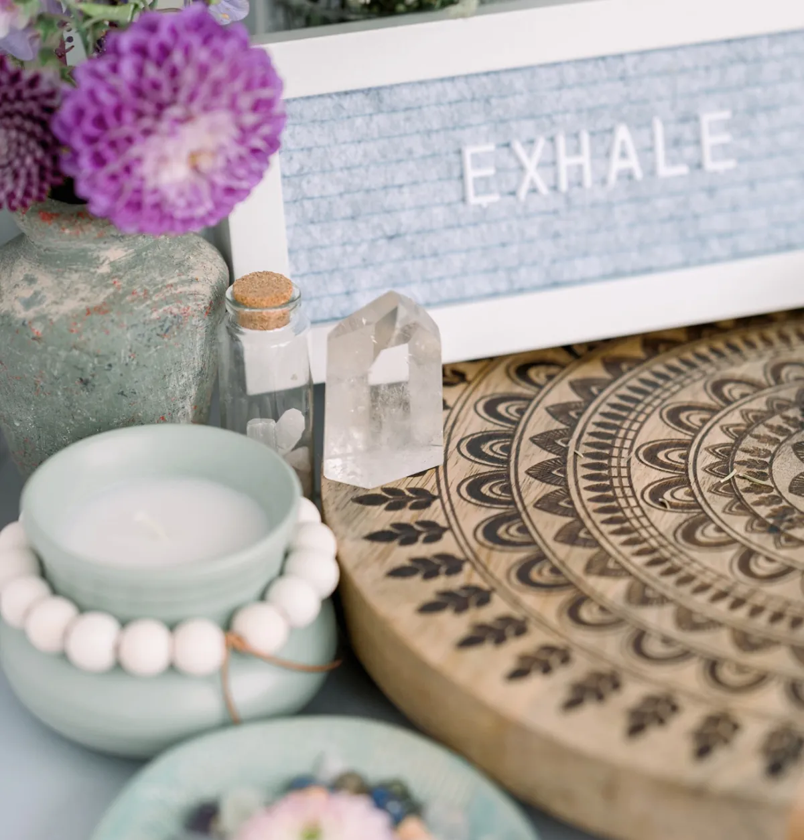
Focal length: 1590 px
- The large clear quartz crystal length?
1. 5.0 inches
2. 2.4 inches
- 2. 2.4 inches
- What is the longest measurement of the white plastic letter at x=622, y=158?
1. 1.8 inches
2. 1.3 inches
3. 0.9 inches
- 3. 0.9 inches
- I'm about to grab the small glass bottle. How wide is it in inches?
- 1.1 inches.
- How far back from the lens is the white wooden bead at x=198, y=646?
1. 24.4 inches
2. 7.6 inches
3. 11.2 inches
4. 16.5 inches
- 4. 16.5 inches
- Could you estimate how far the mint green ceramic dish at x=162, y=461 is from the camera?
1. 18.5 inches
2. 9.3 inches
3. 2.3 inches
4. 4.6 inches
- 1. 18.5 inches
